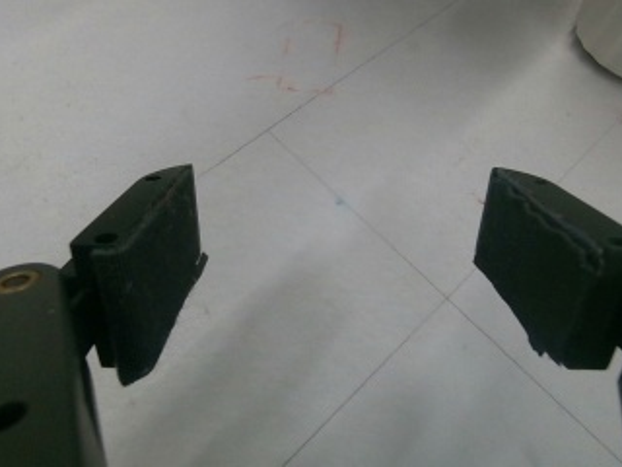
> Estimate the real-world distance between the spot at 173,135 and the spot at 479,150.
Around 121mm, point to point.
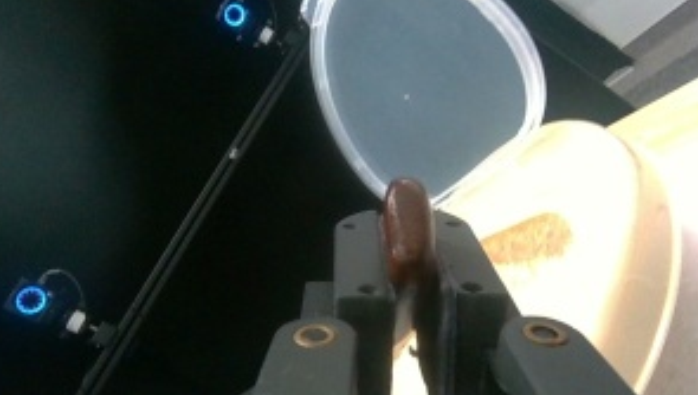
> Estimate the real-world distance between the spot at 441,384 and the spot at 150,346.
Around 1213mm, point to point.
